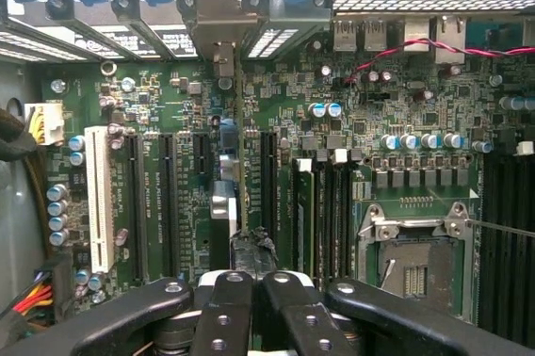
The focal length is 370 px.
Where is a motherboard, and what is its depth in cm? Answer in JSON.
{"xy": [351, 165], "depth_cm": 22.5}
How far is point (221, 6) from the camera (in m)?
0.119
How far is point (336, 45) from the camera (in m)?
0.214
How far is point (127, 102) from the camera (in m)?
0.227
